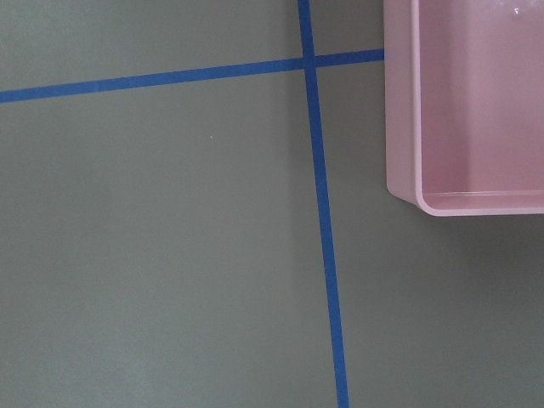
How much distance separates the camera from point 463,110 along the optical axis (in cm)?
33.6

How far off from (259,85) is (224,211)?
11.3 centimetres

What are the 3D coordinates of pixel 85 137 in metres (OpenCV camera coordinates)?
(-0.164, -0.061, 0.346)

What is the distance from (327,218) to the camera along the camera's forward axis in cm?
34.6

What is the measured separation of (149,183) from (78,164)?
0.064m

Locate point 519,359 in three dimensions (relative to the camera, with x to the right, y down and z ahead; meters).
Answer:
(0.220, 0.137, 0.349)

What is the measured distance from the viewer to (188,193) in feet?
1.139

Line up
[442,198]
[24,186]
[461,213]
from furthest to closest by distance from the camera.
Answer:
[24,186] > [442,198] > [461,213]

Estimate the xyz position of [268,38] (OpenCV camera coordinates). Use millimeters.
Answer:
(-4, -144, 339)

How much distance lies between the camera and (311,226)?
346 mm

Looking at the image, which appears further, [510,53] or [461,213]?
[510,53]

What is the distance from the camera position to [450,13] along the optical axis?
0.332 metres

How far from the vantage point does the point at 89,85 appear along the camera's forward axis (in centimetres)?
34.4

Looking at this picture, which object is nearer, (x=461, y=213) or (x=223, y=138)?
(x=461, y=213)

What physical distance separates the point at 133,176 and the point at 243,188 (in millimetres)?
97

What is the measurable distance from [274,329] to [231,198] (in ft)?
0.402

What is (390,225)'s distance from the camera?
34.5 cm

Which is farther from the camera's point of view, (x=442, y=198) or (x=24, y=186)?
(x=24, y=186)

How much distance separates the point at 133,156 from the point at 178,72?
3.25 inches

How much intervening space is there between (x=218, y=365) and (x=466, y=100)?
31.6cm

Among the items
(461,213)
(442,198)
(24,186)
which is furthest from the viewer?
(24,186)

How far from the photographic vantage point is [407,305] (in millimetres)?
349

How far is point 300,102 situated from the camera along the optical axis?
34.1cm
